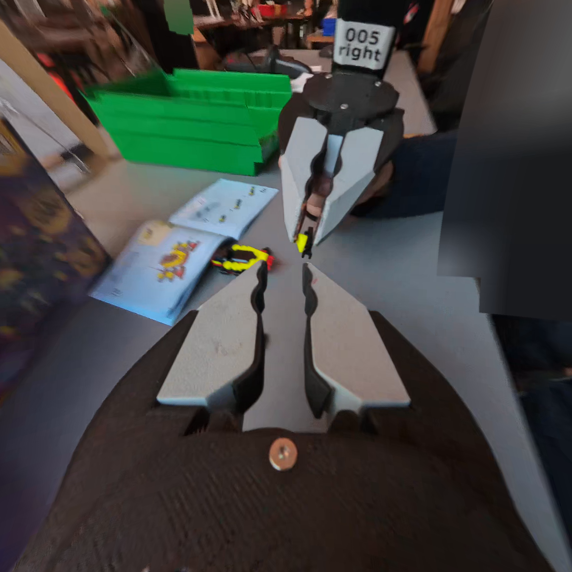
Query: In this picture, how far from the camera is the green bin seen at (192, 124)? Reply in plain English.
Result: The depth of the green bin seen at (192, 124) is 14 inches.
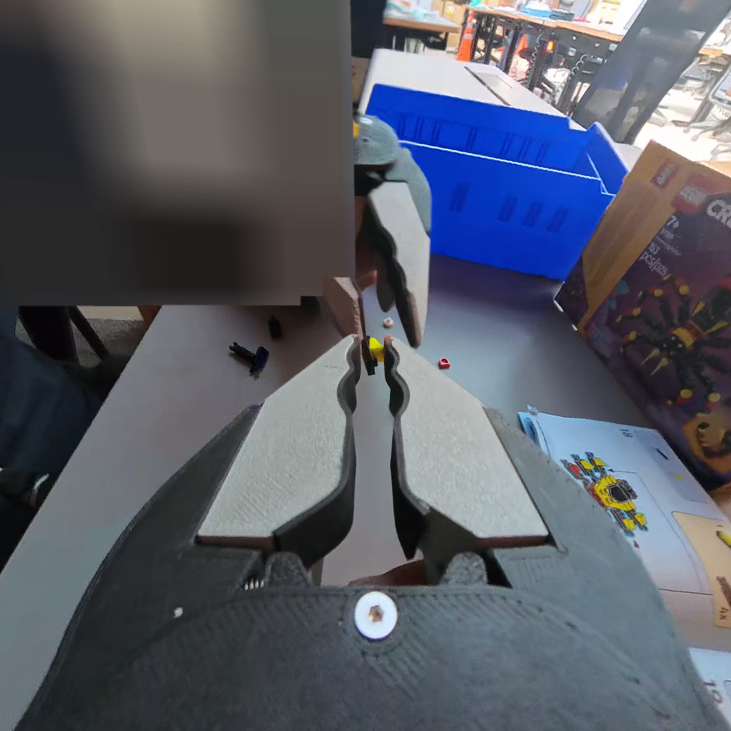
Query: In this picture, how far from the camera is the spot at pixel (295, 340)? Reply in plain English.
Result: The depth of the spot at pixel (295, 340) is 11 inches.
